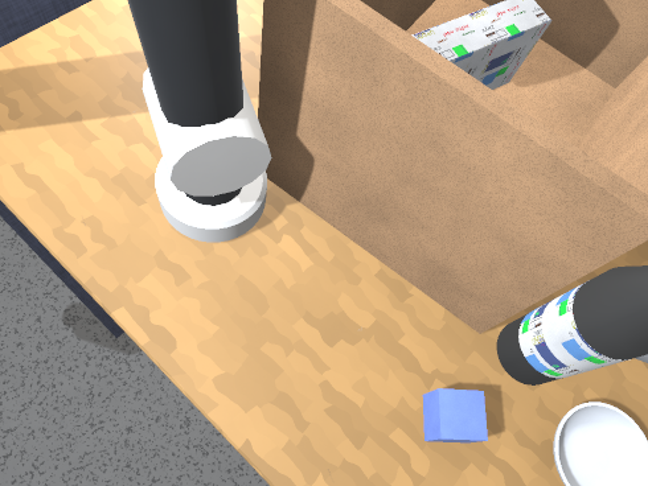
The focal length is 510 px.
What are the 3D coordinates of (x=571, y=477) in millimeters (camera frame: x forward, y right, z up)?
(412, 206, -196)

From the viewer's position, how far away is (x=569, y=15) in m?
0.582

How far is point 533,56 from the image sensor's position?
60.9cm

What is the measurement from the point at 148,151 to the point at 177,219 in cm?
9.7

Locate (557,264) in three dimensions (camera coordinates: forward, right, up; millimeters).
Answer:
(328, 151, -14)

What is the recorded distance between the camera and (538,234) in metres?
0.318

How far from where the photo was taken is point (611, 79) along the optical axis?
1.981 ft

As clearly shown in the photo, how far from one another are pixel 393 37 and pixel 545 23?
11.75 inches

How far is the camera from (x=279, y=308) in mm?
439

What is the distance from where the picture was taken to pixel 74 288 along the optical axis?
93.4 cm

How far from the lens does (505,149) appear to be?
11.26 inches

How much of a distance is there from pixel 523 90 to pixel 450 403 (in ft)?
1.239

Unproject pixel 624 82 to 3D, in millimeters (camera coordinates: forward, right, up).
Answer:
(579, 339, 180)

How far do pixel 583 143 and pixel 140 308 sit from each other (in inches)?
18.90

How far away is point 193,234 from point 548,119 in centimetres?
40.7

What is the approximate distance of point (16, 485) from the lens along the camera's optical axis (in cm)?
110.5

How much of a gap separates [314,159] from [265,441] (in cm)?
22.8

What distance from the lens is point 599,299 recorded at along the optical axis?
0.327 metres
